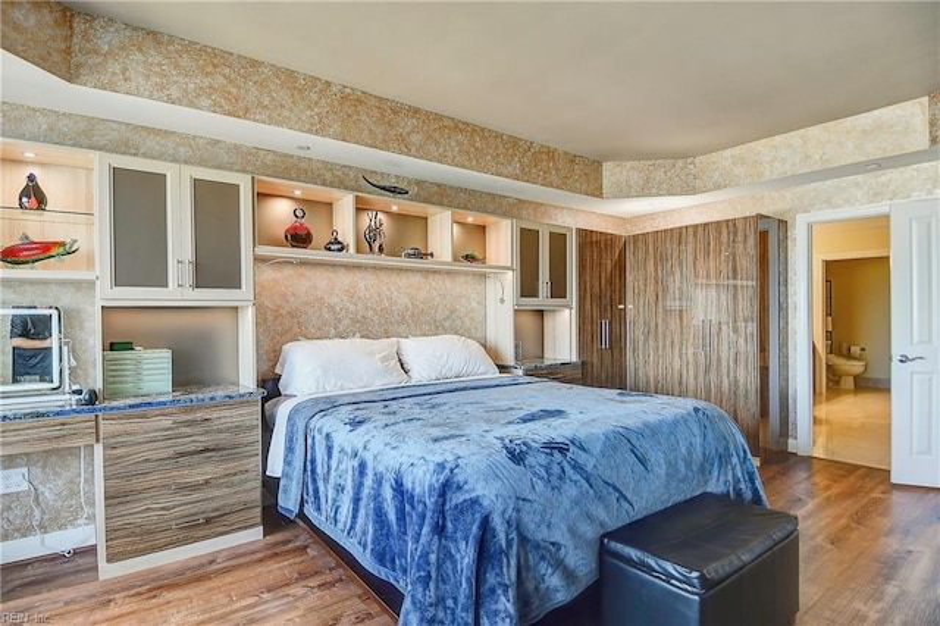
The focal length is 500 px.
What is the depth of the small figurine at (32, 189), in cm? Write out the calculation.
Endpoints: (31, 172), (31, 210)
Real size ≈ 19.7 cm
Apparent size = 210 − 172 = 38 px
Depth = focal length × real size ÷ apparent size = 500 × 19.7 ÷ 38 = 259.2 cm
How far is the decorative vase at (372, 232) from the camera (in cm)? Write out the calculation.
Endpoints: (376, 210), (373, 254)
Real size ≈ 33.4 cm
Apparent size = √((376 − 373)² + (254 − 210)²) = 44 px
Depth = focal length × real size ÷ apparent size = 500 × 33.4 ÷ 44 = 379.5 cm
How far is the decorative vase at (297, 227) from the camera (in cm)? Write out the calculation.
Endpoints: (299, 206), (299, 248)
Real size ≈ 28.4 cm
Apparent size = 248 − 206 = 42 px
Depth = focal length × real size ÷ apparent size = 500 × 28.4 ÷ 42 = 338.1 cm
